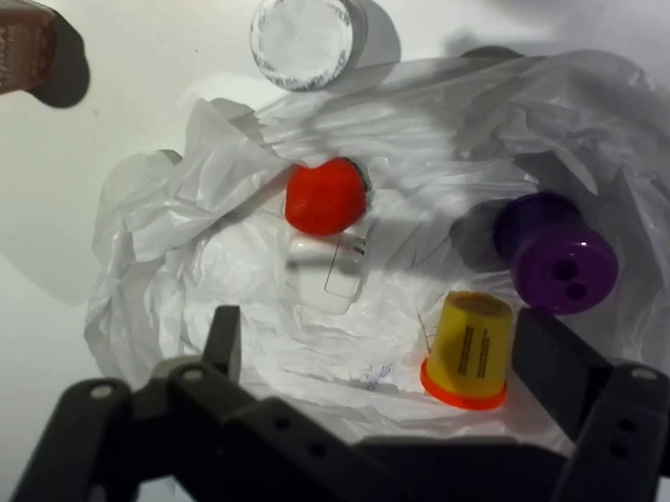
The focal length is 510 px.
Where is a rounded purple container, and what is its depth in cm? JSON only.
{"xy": [561, 259], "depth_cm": 23.9}
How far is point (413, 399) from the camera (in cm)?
34.5
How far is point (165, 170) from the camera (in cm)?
28.4
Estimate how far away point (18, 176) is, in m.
0.34
